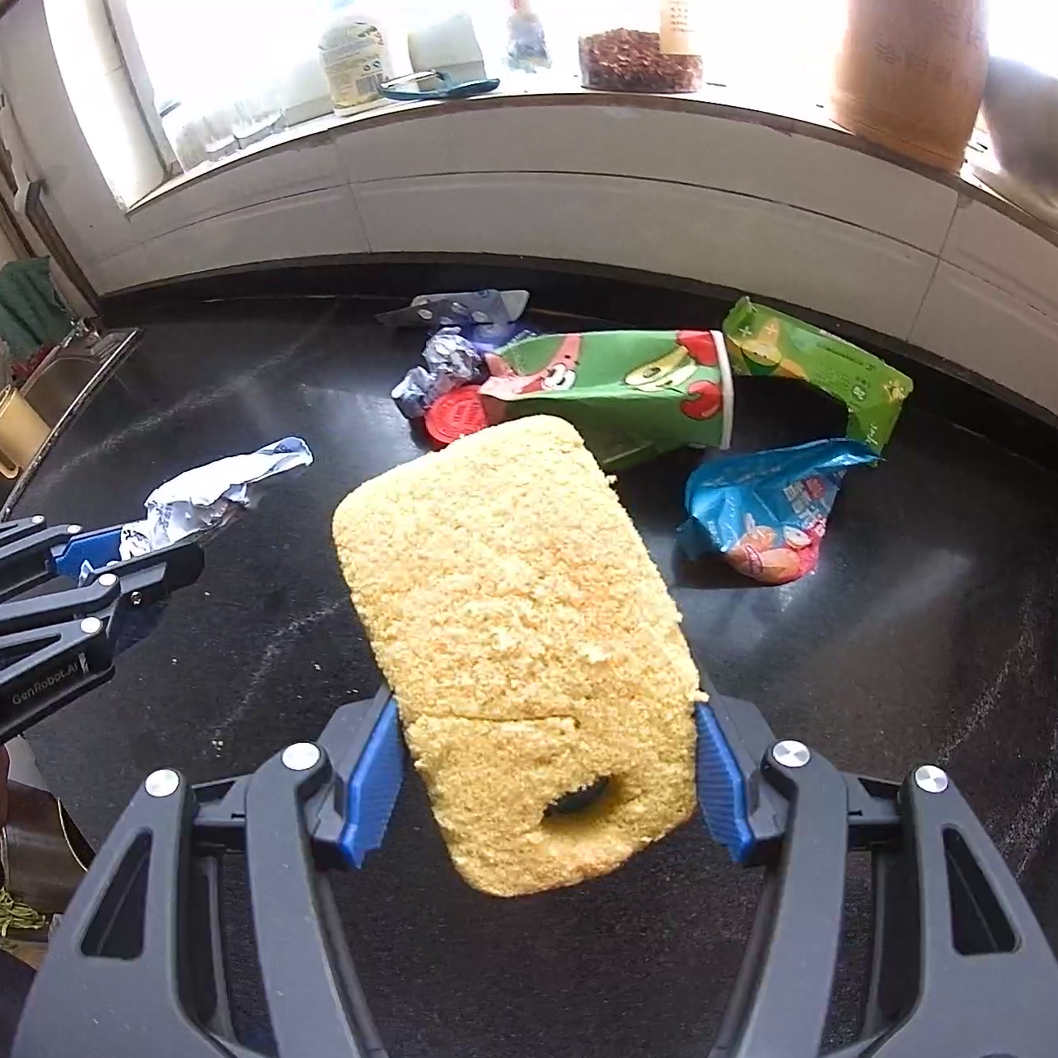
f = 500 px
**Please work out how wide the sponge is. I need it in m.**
0.061 meters

